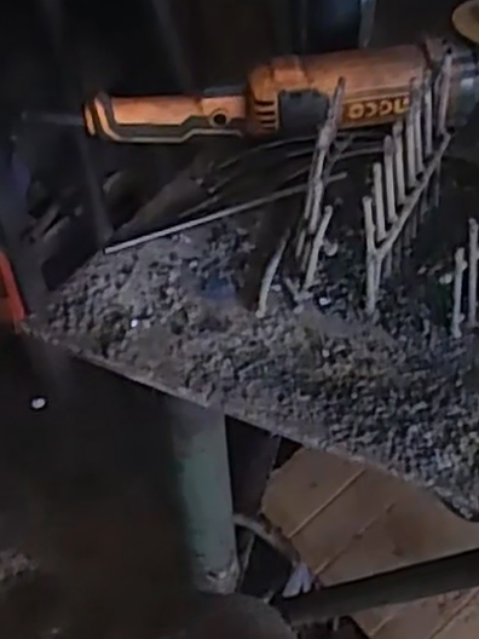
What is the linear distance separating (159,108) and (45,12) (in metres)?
0.846

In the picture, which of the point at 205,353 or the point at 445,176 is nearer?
the point at 205,353

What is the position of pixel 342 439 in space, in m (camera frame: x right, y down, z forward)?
(0.061, 0.071, 0.516)

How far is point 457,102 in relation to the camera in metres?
0.727

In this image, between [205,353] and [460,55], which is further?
[460,55]

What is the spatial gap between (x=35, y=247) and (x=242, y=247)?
0.959 m

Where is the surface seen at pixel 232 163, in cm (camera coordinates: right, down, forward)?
(-0.5, -12.6, 72.0)

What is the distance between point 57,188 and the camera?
1.485 meters

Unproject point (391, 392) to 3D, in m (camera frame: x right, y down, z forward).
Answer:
(0.095, 0.046, 0.544)

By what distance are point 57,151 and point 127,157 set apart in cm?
19.7

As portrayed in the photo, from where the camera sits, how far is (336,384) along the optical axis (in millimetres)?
550

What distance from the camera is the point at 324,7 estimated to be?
2.755 feet

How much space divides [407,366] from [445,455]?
0.078 m

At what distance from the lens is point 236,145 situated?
2.428 feet

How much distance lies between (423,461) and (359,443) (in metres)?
0.039

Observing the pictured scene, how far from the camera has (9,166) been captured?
56.88 inches

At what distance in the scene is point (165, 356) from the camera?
57.4cm

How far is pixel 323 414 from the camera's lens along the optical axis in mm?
530

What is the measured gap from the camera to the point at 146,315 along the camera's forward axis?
0.602 metres

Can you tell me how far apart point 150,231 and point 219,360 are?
0.441 feet
